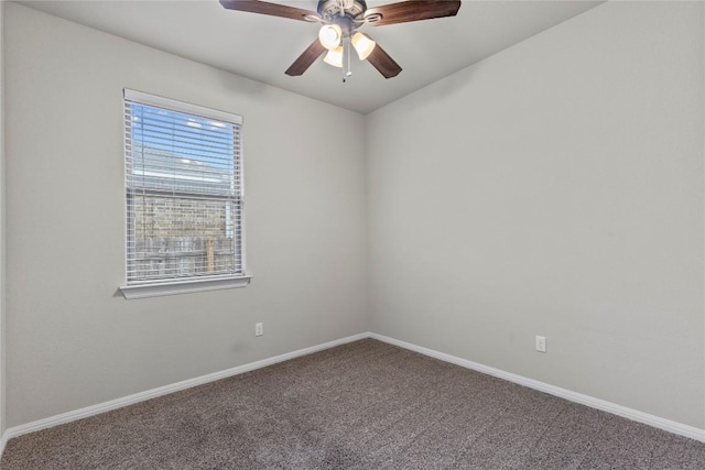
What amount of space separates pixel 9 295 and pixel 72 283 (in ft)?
0.97

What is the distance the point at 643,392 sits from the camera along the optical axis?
207 centimetres

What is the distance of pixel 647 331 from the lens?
2.06 meters

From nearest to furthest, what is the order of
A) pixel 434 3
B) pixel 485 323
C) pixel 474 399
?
pixel 434 3, pixel 474 399, pixel 485 323

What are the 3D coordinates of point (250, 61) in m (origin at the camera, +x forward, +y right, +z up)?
(2.77, -0.83, 1.41)

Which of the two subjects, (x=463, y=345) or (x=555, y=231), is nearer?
(x=555, y=231)

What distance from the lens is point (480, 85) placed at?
286cm

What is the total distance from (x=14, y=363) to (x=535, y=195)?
3599mm

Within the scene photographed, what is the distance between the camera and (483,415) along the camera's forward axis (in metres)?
2.20

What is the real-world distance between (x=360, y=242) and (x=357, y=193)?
1.88 feet

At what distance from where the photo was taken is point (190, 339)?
2732 mm

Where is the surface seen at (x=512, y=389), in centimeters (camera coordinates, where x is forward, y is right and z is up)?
(256, 120, -116)

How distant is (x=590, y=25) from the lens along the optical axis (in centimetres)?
224

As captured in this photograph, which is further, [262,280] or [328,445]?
[262,280]

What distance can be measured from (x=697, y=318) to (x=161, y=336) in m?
3.45

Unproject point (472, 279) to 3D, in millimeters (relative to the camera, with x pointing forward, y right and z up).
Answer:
(2965, 1038, -383)

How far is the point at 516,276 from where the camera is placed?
267 cm

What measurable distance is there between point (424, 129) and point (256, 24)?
5.71 feet

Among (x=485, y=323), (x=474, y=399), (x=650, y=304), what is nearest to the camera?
(x=650, y=304)

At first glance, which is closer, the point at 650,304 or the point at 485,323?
the point at 650,304

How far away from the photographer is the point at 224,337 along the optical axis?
2.90 meters

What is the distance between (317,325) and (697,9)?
3.54 m

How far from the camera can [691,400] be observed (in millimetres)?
1917
